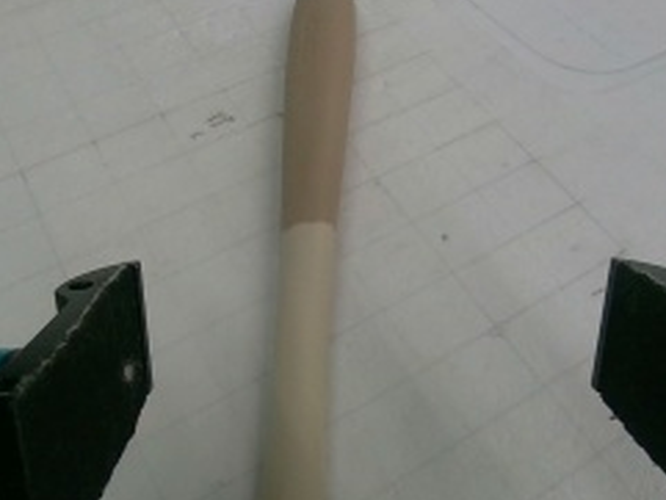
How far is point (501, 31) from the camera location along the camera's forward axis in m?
0.224

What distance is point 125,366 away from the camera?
0.289 feet

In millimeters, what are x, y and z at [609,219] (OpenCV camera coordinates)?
(83, -9, 184)

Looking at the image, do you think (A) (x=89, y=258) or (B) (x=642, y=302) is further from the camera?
(A) (x=89, y=258)

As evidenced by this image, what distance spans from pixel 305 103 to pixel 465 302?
80mm

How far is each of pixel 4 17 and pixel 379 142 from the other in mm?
150

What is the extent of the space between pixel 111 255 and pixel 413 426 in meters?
0.093

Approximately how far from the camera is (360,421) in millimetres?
142

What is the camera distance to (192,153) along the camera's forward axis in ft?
0.611

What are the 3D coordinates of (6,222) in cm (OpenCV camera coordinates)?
(-9.5, -0.8, 17.1)

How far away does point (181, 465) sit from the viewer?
5.30 inches

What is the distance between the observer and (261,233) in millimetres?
171

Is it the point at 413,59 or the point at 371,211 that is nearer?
the point at 371,211

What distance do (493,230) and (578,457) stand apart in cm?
6.8

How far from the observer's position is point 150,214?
0.173 metres

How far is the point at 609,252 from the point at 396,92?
0.281ft

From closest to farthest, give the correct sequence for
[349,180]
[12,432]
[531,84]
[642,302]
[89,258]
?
1. [12,432]
2. [642,302]
3. [89,258]
4. [349,180]
5. [531,84]

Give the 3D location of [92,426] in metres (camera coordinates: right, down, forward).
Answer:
(-0.031, 0.023, 0.076)

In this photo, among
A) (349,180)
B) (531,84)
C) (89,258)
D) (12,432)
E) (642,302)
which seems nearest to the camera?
(12,432)

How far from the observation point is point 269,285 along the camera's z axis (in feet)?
0.529

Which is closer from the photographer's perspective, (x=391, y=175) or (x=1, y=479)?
(x=1, y=479)

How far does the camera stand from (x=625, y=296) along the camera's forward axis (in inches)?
3.80

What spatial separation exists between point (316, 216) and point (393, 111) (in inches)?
2.20
